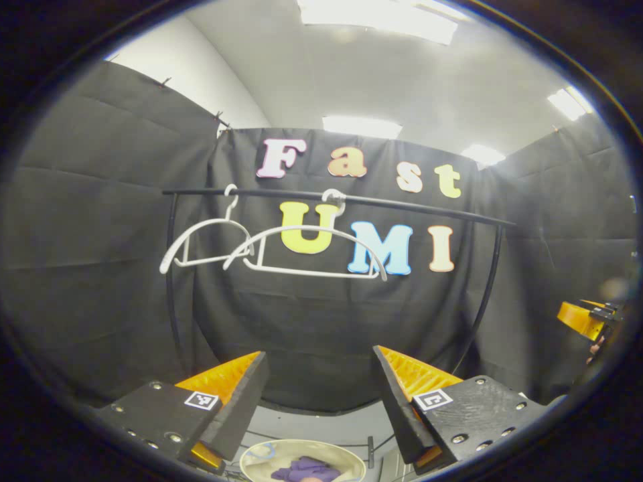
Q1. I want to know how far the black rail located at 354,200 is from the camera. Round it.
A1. about 45 centimetres

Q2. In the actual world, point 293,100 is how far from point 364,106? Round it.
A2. about 93 centimetres

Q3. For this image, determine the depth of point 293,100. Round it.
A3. about 207 centimetres

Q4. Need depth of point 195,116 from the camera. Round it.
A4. about 101 centimetres

